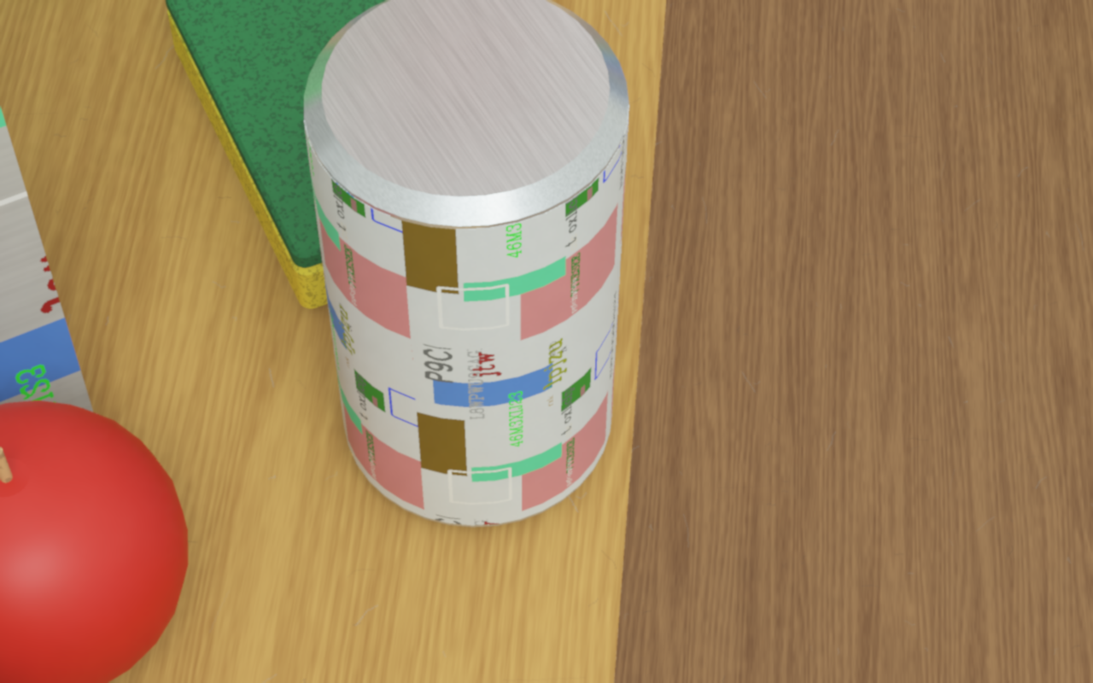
**Question:** Quick one: depth of the can seen at x=470, y=248 (centimeters)?
**Answer:** 41.3

**Question:** Quick one: depth of the spot at pixel x=164, y=202 (centimeters)?
**Answer:** 56.3

**Question:** Quick one: depth of the spot at pixel x=411, y=222 (centimeters)?
**Answer:** 40.9

**Question:** Quick one: depth of the spot at pixel x=359, y=243 (centimeters)?
**Answer:** 42.4

**Question:** Quick one: depth of the spot at pixel x=248, y=477 (centimeters)?
**Answer:** 51.3

**Question:** Quick one: depth of the spot at pixel x=442, y=18 (centimeters)?
**Answer:** 43.5

**Question:** Tell me how far into the scene the spot at pixel x=835, y=550 sits, measured from the camera. [centimeters]
**Answer:** 149.0

